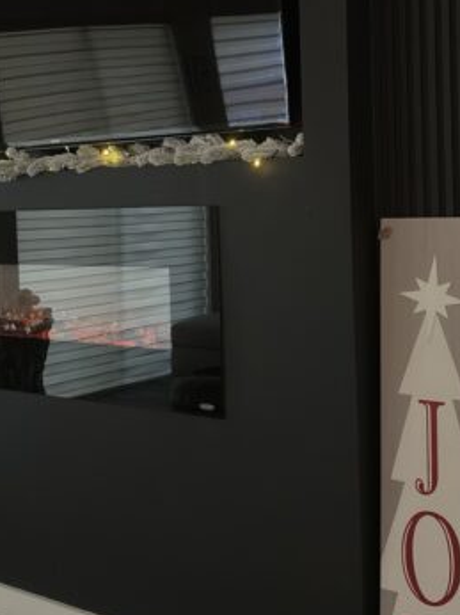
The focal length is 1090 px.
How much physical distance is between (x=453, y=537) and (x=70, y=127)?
58.7 inches

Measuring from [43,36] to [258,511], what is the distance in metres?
1.44

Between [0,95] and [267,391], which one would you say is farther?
[0,95]

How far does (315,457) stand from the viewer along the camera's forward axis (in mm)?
2590

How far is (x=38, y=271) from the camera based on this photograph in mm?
3248

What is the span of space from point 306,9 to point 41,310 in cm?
127

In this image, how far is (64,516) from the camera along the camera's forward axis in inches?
125

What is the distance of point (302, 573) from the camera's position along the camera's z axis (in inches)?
104

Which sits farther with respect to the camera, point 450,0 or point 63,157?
point 63,157

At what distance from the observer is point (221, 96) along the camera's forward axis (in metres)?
2.66

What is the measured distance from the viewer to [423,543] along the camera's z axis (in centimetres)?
247

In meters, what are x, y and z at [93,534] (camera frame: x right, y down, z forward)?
(-0.38, 0.62, 3.11)

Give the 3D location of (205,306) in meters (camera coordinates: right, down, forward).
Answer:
(-0.06, 0.00, 2.79)

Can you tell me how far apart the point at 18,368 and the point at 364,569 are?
127cm

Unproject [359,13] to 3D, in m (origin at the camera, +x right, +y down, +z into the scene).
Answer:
(0.30, -0.68, 2.47)

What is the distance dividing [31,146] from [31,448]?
2.91 ft

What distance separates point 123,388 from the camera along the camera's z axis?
3.00 metres

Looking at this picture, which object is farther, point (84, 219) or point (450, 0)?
point (84, 219)

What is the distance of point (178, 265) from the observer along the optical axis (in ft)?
9.33

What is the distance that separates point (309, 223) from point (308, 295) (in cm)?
17

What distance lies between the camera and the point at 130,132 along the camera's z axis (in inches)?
113
